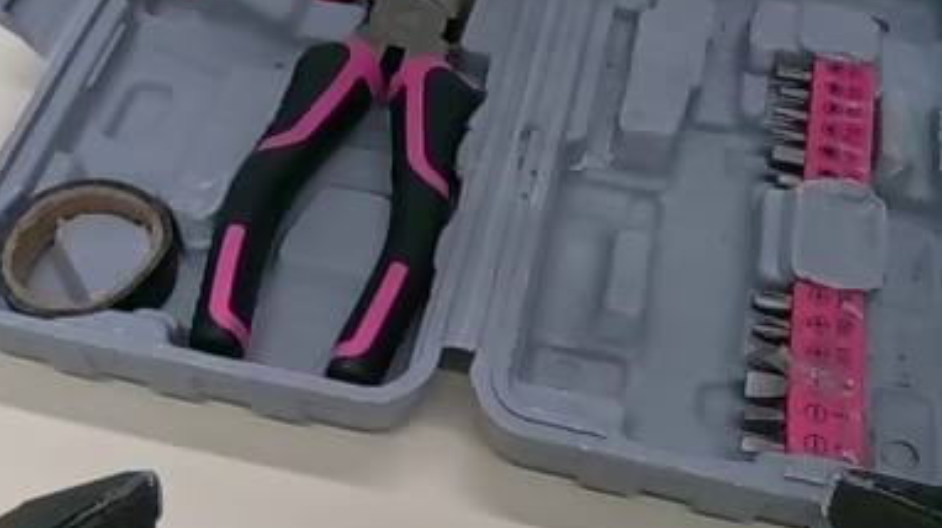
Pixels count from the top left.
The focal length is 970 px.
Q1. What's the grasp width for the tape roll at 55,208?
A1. 4.3 cm

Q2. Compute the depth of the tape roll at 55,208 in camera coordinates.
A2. 24.0 cm

